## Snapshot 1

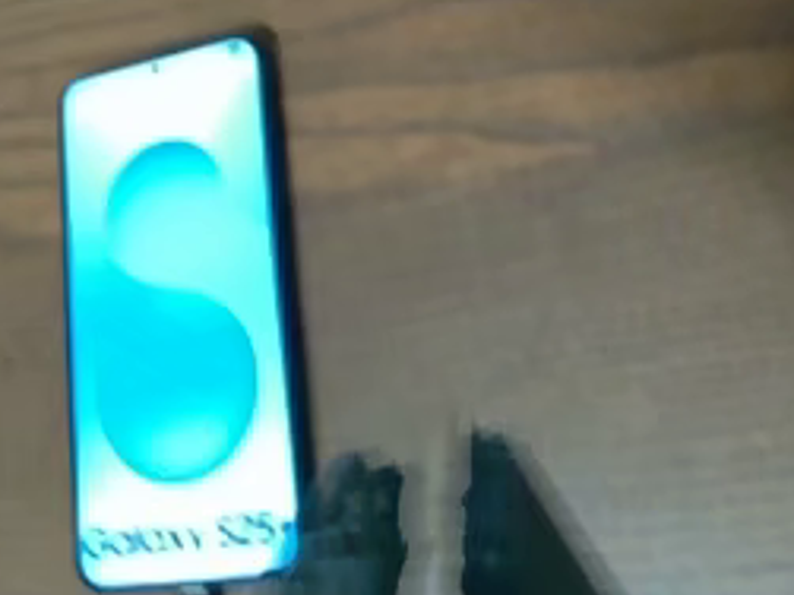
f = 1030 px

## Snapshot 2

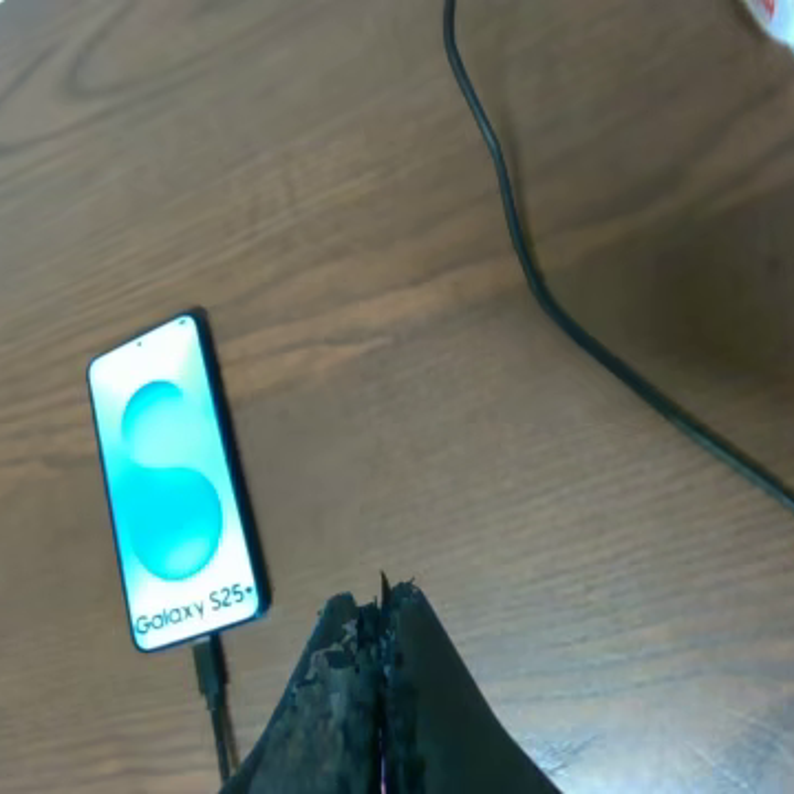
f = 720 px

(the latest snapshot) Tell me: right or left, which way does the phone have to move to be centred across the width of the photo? right
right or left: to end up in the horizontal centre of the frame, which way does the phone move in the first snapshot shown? right
